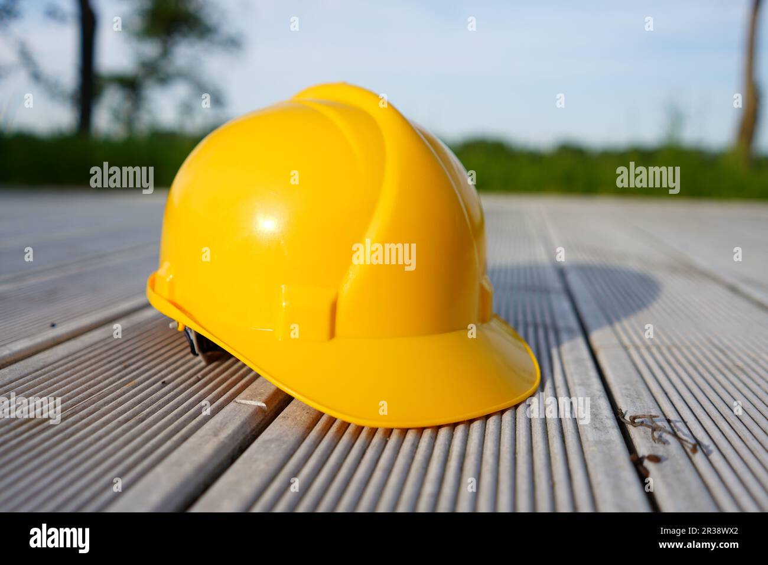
**Question:** How far is the hard hat brim seen at (x=386, y=369) from where the picture was taken? (Unit: m)
**Answer:** About 0.470 meters.

**Question:** Along the viewing direction, how far away is the yellow hard hat seen at (x=340, y=262)? (Unit: m)
**Answer:** About 0.477 meters.

**Question:** Give me the range from the camera to point (x=367, y=431). (Unit: m)
**Answer:** About 0.447 meters.

**Question:** Tell me: point (x=463, y=264) or point (x=17, y=422), which is nearer the camera?
**Answer:** Point (x=17, y=422).

**Question:** depth of point (x=209, y=252)
(Unit: m)
**Answer:** About 0.502 meters.

